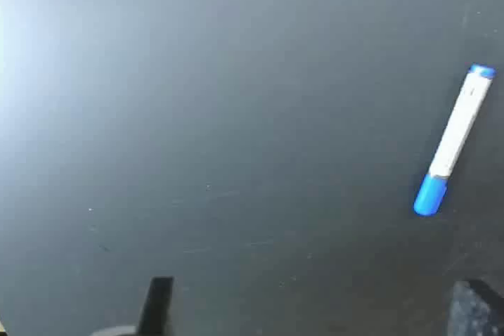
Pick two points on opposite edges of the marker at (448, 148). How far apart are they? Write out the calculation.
True size ≈ 13.3 cm
Edge pixels: (421, 215), (484, 65)
Size in pixels = √((484 − 421)² + (215 − 65)²) = 163 px
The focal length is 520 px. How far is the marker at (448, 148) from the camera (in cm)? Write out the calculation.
Depth = focal length × true size / size in pixels = 520 × 13.3 / 163 = 42.4 cm
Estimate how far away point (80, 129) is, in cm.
52.5
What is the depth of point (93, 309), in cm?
63.0
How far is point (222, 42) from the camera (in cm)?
45.3
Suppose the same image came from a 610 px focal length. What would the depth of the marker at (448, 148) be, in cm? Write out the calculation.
Depth = focal length × true size / size in pixels = 610 × 13.3 / 163 = 49.8 cm
